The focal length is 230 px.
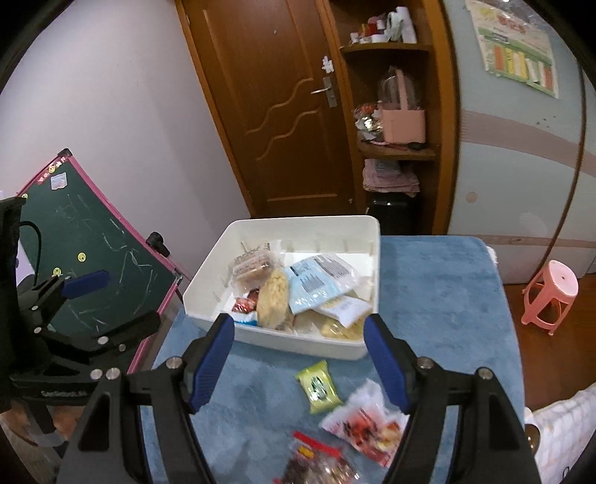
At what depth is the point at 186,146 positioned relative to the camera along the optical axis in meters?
1.097

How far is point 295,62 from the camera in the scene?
0.942 m

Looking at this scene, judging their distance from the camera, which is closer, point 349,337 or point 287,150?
point 349,337

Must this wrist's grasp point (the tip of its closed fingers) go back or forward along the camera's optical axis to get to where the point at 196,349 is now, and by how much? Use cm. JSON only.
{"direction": "back", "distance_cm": 4.7}

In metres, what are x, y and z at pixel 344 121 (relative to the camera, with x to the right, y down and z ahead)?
(0.272, -0.797, 1.156)

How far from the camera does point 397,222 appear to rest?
3.535 feet

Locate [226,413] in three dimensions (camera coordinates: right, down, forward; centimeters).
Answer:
(-11.1, 24.0, 27.6)

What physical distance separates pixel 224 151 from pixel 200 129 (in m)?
0.278

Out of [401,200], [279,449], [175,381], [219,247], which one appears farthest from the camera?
[401,200]

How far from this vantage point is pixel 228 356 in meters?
0.350

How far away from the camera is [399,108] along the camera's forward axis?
66.9cm

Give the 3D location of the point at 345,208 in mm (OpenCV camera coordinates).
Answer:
(343, -349, 1609)

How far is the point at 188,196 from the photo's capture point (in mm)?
1164

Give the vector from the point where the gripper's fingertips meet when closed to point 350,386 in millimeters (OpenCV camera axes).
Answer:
(72, 145, 146)

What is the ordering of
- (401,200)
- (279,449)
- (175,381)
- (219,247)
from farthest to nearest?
1. (401,200)
2. (219,247)
3. (279,449)
4. (175,381)

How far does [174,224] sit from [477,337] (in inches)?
50.79

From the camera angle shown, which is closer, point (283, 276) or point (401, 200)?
point (283, 276)

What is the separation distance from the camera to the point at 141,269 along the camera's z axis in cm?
63.5

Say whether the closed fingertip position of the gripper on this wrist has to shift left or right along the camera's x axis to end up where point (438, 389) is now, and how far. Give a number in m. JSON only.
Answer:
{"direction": "right", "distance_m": 0.046}

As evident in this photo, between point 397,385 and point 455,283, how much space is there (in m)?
0.369

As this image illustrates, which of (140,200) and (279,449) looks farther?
(140,200)

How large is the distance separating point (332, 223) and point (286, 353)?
0.247 meters

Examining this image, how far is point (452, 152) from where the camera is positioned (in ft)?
1.872

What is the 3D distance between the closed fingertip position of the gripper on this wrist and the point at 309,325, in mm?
247

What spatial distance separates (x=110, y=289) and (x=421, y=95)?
126.4 cm

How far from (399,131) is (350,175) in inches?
27.18

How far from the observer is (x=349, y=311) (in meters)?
0.294
